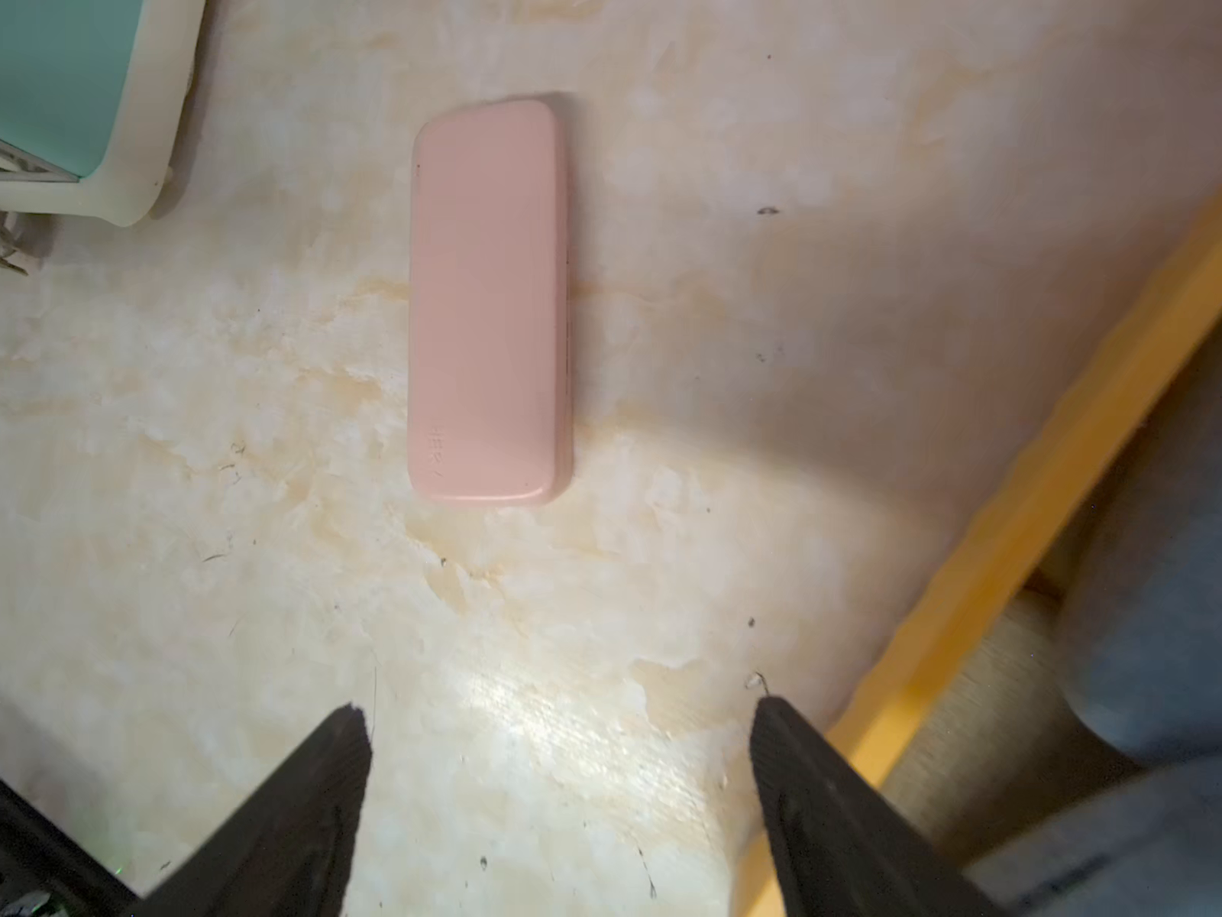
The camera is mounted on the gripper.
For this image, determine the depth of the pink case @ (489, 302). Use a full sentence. The pink case @ (489, 302) has a depth from the camera of 8.5 inches.
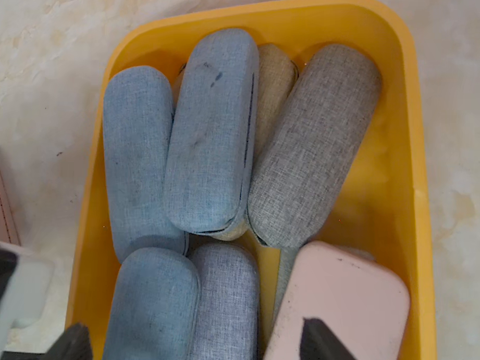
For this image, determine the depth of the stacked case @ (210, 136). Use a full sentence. The stacked case @ (210, 136) has a depth from the camera of 10.1 inches.
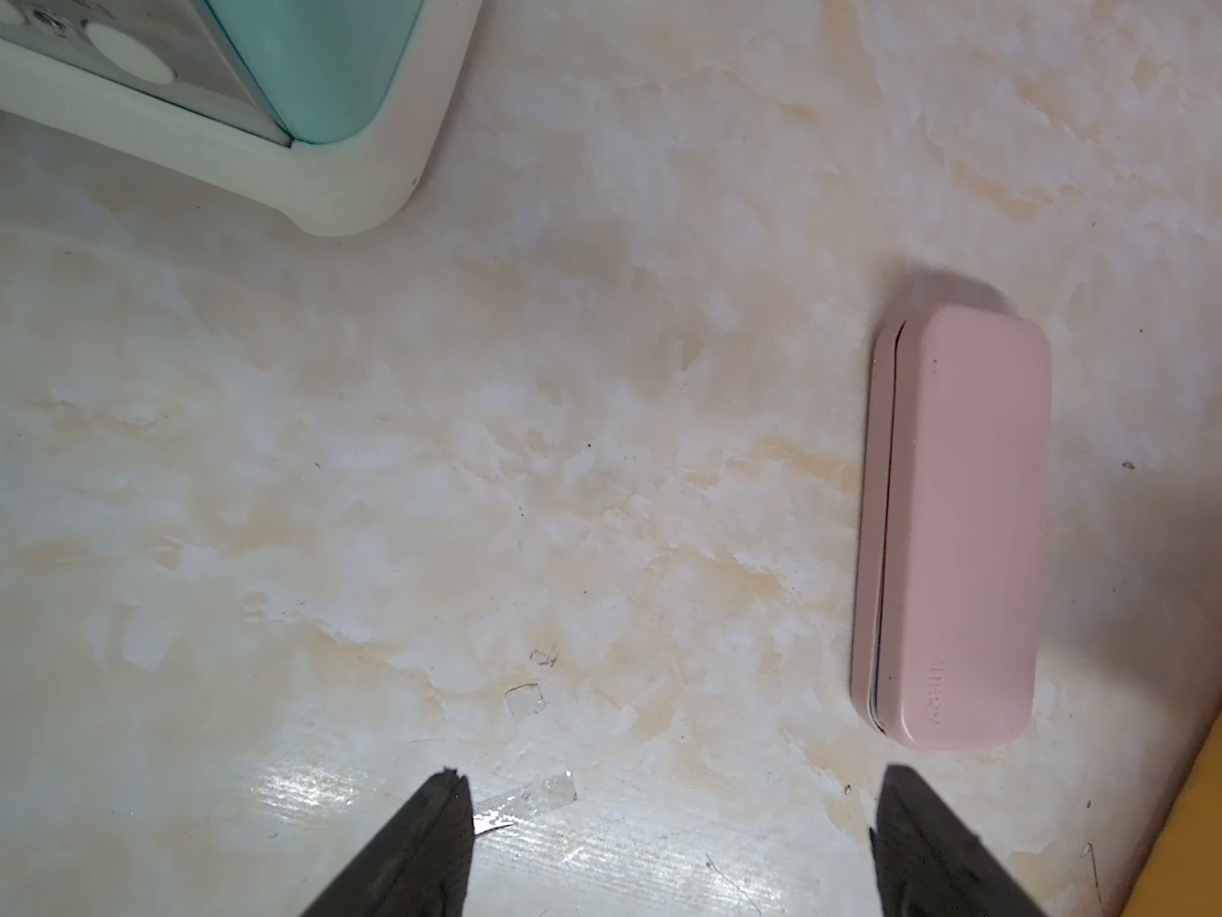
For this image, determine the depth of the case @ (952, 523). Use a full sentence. The case @ (952, 523) has a depth from the camera of 8.7 inches.
